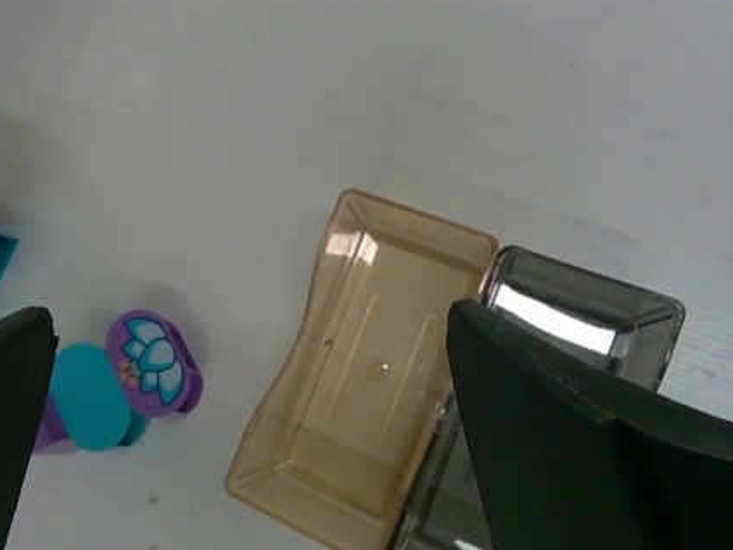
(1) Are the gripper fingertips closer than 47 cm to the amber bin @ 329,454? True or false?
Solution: True
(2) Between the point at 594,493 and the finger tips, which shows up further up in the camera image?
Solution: The finger tips
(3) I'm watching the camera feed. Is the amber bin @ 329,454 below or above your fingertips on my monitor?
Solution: Below
